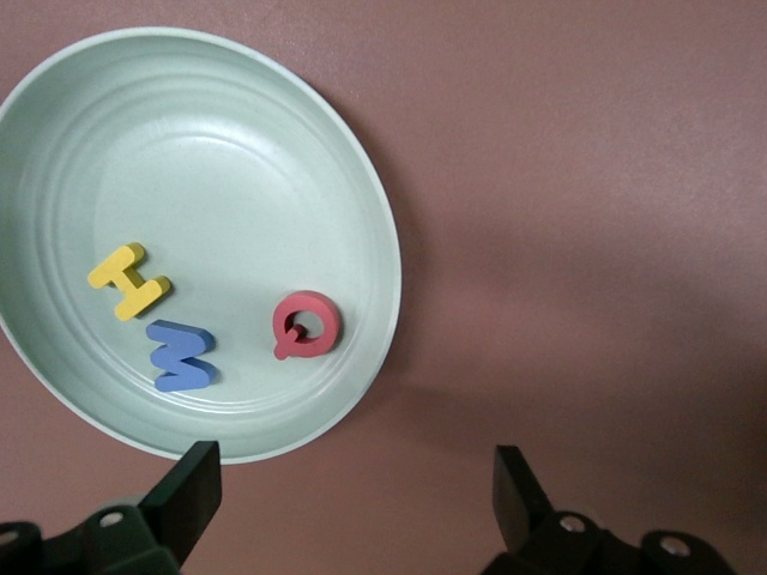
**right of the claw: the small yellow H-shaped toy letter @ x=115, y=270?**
No.

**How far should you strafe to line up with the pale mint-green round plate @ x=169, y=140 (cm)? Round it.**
Left: 9 cm.

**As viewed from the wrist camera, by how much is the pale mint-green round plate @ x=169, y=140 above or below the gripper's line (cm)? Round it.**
Up: 13 cm.

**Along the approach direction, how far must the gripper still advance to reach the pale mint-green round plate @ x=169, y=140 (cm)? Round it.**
Roughly 6 cm.

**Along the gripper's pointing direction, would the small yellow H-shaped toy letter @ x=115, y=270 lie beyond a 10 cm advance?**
No.

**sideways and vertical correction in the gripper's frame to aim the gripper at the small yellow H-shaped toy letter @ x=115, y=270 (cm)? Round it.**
Left: 12 cm, up: 7 cm.

